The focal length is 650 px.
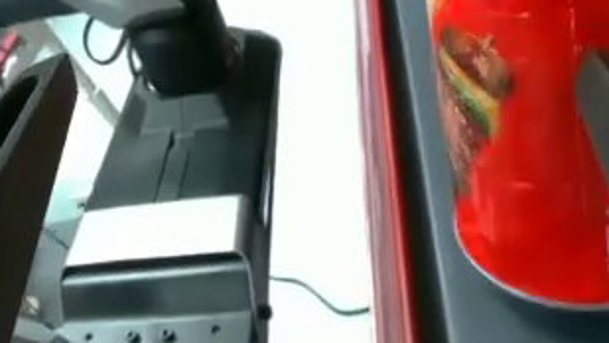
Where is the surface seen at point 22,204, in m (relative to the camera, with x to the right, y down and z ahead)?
(-0.045, 0.005, 0.101)

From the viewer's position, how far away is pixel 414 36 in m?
0.293

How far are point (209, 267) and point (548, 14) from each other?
0.354 meters

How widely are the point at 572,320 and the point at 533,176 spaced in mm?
55

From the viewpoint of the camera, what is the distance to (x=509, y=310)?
0.191 m

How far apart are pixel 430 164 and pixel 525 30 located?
0.110 meters

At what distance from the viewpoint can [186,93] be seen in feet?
1.767

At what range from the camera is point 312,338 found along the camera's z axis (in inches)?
53.49

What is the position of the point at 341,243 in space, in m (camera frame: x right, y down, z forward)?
(0.081, 0.159, 1.492)

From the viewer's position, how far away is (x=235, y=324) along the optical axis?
1.439 feet

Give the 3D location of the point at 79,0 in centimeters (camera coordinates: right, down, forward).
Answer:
(-17.3, -13.0, 47.3)

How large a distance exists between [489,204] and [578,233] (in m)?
0.021

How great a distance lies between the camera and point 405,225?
22.2cm

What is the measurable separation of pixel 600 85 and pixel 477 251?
0.225 ft

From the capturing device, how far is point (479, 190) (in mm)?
162

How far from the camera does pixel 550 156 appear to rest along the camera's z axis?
5.65 inches

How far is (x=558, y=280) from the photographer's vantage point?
0.163 metres

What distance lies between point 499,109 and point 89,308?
0.389 meters
